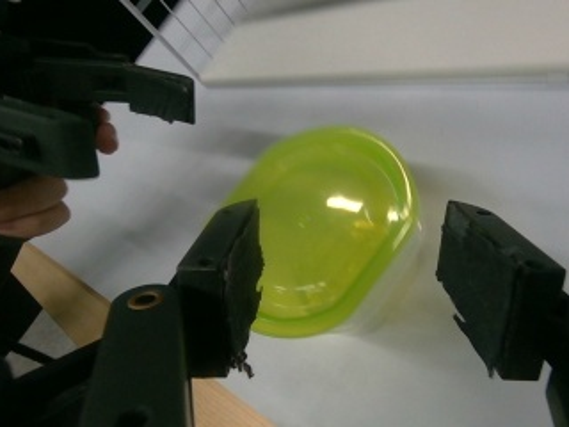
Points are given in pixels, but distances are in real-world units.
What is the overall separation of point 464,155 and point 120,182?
1.160ft

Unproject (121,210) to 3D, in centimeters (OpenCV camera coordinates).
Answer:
(-16.2, -0.3, 39.8)

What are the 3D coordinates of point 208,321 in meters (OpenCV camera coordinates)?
(-0.014, 0.021, 0.076)

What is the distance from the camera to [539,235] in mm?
174

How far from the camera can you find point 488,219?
8.5 centimetres

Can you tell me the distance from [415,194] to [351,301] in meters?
0.051

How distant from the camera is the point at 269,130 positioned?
1.079 feet

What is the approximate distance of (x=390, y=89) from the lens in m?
0.275

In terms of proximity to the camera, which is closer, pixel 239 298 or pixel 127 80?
pixel 239 298

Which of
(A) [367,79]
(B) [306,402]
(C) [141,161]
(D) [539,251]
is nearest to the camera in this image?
(D) [539,251]

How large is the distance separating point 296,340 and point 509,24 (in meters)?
0.231

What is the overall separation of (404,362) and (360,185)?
0.284ft

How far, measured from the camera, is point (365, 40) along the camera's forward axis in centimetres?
29.9

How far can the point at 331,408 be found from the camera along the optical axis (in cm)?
18.9

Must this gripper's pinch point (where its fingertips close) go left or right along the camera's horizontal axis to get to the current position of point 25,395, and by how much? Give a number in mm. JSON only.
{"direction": "left", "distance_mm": 56}

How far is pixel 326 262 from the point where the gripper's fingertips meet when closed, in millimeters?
55

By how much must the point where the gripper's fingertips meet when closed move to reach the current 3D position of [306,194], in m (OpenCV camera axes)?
(-0.006, -0.016, 0.079)

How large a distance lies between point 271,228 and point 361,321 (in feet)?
0.227

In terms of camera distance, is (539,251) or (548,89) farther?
(548,89)

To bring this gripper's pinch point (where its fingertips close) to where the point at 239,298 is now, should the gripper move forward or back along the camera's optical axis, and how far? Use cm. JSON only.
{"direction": "back", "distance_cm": 2.9}

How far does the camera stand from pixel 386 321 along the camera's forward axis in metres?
0.195

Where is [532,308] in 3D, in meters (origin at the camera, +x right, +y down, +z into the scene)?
(0.046, 0.018, 0.068)

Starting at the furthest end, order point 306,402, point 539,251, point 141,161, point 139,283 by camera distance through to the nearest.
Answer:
point 141,161, point 139,283, point 306,402, point 539,251

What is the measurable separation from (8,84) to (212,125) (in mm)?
194

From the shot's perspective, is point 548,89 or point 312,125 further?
point 312,125

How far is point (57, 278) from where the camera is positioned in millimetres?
403

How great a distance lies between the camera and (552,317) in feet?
0.219
